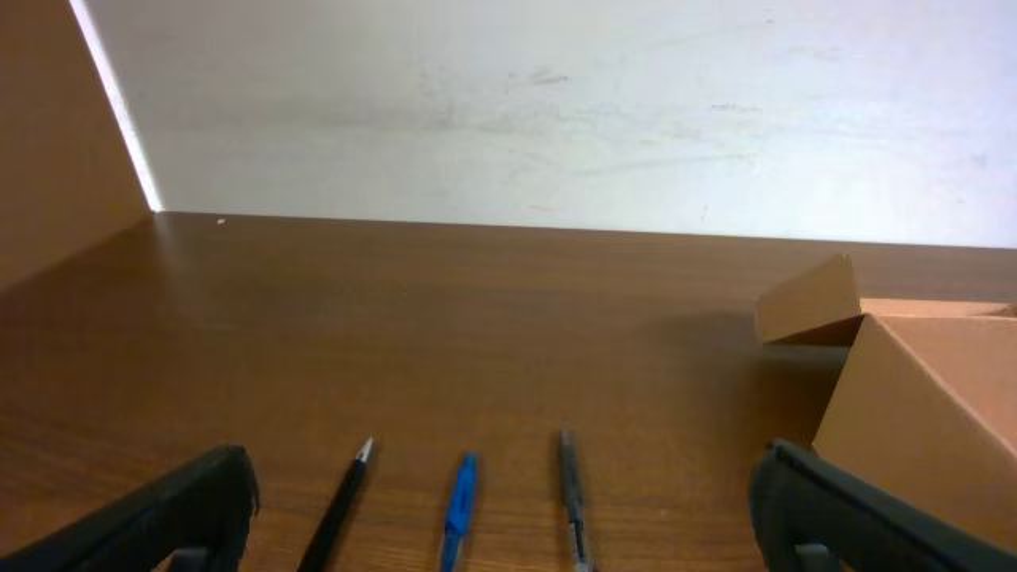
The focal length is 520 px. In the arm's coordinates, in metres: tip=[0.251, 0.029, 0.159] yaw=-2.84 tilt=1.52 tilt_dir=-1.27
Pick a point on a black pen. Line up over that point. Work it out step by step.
Black pen: pixel (329, 529)
Where the gripper would land: below the picture
Offset right in the picture ≈ -0.095 m
Offset up in the picture ≈ 0.106 m
Picture right, in the arm's axes = (cos(yaw), sin(yaw)) = (cos(-2.84), sin(-2.84)) = (-0.955, -0.297)
Picture up, in the arm's axes = (-sin(yaw), cos(yaw)) = (0.297, -0.955)
Move = offset right × picture right + offset up × picture up = -0.095 × (-0.955, -0.297) + 0.106 × (0.297, -0.955) = (0.122, -0.073) m
Target = tip + move = (0.251, 0.029) + (0.122, -0.073) = (0.373, -0.044) m
Length of the move = √(0.122² + (-0.073)²) = 0.142 m
Lined up to begin with (within 0.02 m)? 0.142 ≥ 0.02, so no
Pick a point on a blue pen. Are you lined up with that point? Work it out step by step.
Blue pen: pixel (461, 507)
Where the gripper would land: below the picture
Offset right in the picture ≈ -0.025 m
Offset up in the picture ≈ 0.117 m
Picture right, in the arm's axes = (cos(yaw), sin(yaw)) = (cos(-2.84), sin(-2.84)) = (-0.955, -0.297)
Picture up, in the arm's axes = (-sin(yaw), cos(yaw)) = (0.297, -0.955)
Move = offset right × picture right + offset up × picture up = -0.025 × (-0.955, -0.297) + 0.117 × (0.297, -0.955) = (0.059, -0.104) m
Target = tip + move = (0.251, 0.029) + (0.059, -0.104) = (0.310, -0.075) m
Length of the move = √(0.059² + (-0.104)²) = 0.120 m
Lined up (within 0.02 m)? 0.120 ≥ 0.02, so no
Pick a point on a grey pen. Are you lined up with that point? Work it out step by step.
Grey pen: pixel (566, 450)
Where the gripper would land: below the picture
Offset right in the picture ≈ 0.035 m
Offset up in the picture ≈ 0.162 m
Picture right, in the arm's axes = (cos(yaw), sin(yaw)) = (cos(-2.84), sin(-2.84)) = (-0.955, -0.297)
Picture up, in the arm's axes = (-sin(yaw), cos(yaw)) = (0.297, -0.955)
Move = offset right × picture right + offset up × picture up = 0.035 × (-0.955, -0.297) + 0.162 × (0.297, -0.955) = (0.015, -0.165) m
Target = tip + move = (0.251, 0.029) + (0.015, -0.165) = (0.266, -0.136) m
Length of the move = √(0.015² + (-0.165)²) = 0.166 m
Lined up (within 0.02 m)? 0.166 ≥ 0.02, so no
